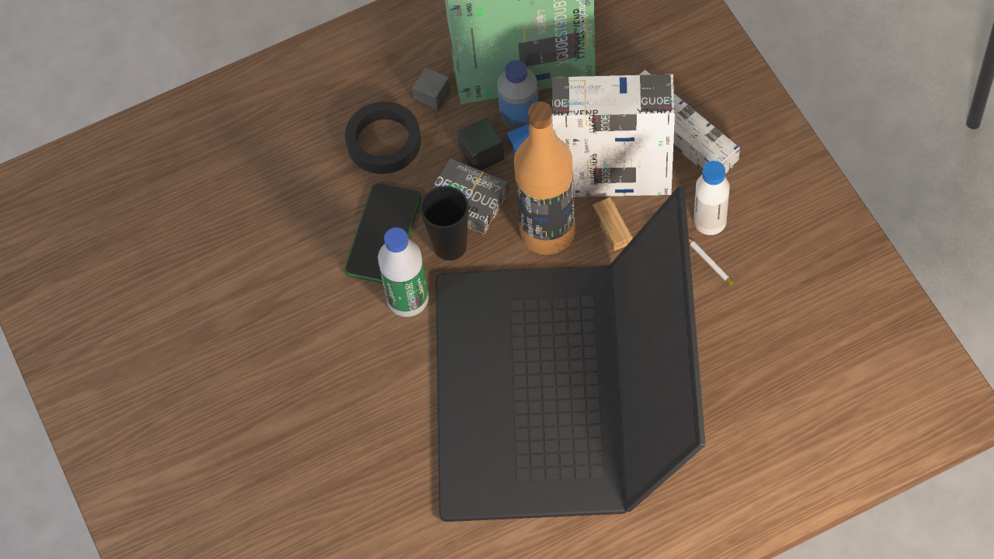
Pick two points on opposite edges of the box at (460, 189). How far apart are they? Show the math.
True size: about 9.7 cm
Opposite edges: (439, 177), (497, 210)
Size in pixels = sqrt((497 - 439)^2 + (210 - 177)^2) = 67 px
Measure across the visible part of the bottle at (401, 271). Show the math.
True size: about 5.5 cm
Opposite edges: (381, 276), (422, 267)
Size in pixels = sqrt((422 - 381)^2 + (276 - 267)^2) = 42 px
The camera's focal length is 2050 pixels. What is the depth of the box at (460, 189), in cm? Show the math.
Distance from the camera = focal length * true size / size in pixels = 2050 * 9.7 / 67 = 296.8 cm
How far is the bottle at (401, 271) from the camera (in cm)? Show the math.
Distance from the camera = focal length * true size / size in pixels = 2050 * 5.5 / 42 = 268.5 cm
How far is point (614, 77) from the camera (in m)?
2.684
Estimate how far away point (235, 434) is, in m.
2.698
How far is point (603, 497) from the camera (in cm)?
261.6
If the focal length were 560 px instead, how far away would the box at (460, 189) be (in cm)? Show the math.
Distance from the camera = focal length * true size / size in pixels = 560 * 9.7 / 67 = 81.1 cm
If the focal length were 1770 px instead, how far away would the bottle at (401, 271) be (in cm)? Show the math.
Distance from the camera = focal length * true size / size in pixels = 1770 * 5.5 / 42 = 231.8 cm
